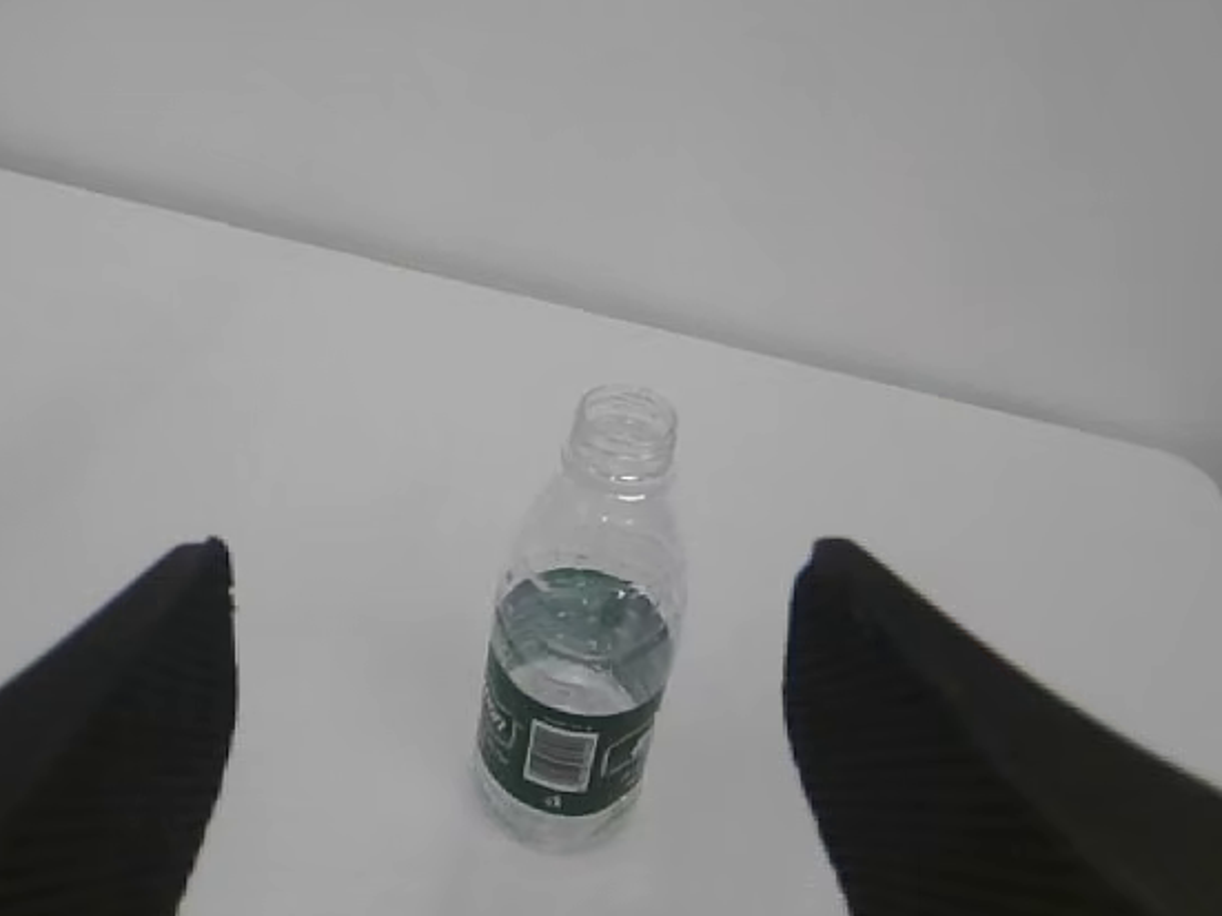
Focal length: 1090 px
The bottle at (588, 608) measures 0.06 metres across.
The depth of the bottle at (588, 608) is 0.32 metres.
